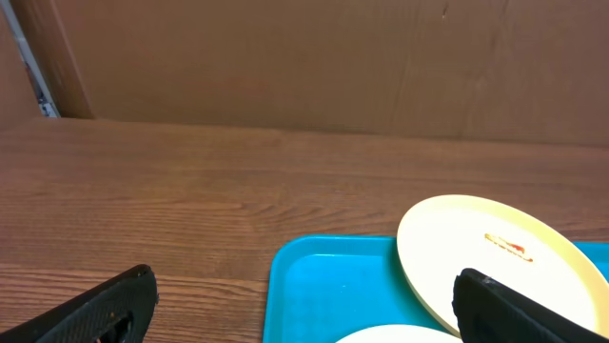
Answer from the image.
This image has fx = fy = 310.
Where along the depth axis is pixel 186,158, counting from the camera? Use a full sentence.
=> Along the camera's viewing axis, pixel 186,158 is 19.7 inches out.
Give me the depth of pixel 440,293. Use a full sentence.
=> From the viewpoint of this photo, pixel 440,293 is 11.1 inches away.
Tell me the distance from the viewpoint to pixel 328,50. Use a full sentence.
=> Relative to the camera, pixel 328,50 sits at a depth of 21.2 inches.
In terms of distance from the camera, does pixel 184,151 exceed pixel 556,319? True or false?
=> True.
